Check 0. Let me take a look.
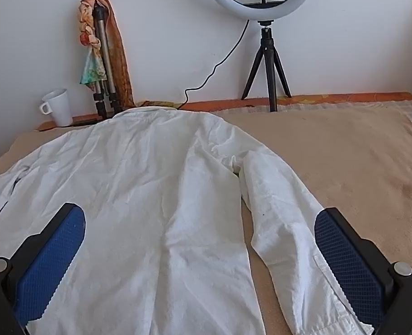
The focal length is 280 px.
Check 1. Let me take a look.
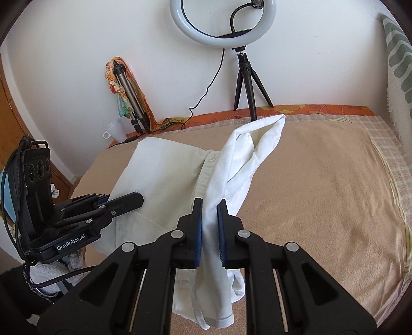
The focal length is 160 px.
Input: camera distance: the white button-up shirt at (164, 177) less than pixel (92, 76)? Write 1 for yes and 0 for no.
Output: 1
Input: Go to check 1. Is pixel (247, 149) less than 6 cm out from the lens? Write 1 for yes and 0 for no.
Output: 0
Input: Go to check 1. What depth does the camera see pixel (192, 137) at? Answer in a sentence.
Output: That's 45.6 cm.
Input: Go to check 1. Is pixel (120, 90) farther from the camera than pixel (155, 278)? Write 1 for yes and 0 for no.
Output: 1
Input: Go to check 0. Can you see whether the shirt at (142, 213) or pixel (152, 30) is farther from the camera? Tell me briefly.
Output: pixel (152, 30)
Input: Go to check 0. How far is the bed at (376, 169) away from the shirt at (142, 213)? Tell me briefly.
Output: Estimated: 38.9 cm.
